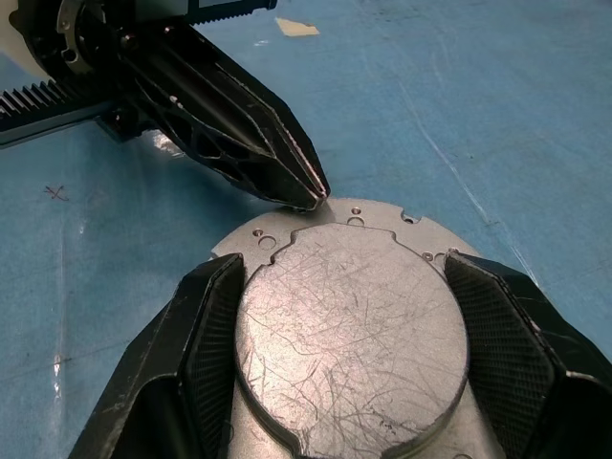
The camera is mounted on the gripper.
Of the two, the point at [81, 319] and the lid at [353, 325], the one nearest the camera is the lid at [353, 325].
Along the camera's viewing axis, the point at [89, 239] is fifteen centimetres out.
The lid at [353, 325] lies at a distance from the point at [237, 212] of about nine centimetres.
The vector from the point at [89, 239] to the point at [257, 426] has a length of eleven centimetres.
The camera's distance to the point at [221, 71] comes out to twelve centimetres.
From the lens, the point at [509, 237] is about sixteen centimetres away.
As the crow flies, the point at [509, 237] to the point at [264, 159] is twelve centimetres.
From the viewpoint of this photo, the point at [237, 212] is sixteen centimetres away.
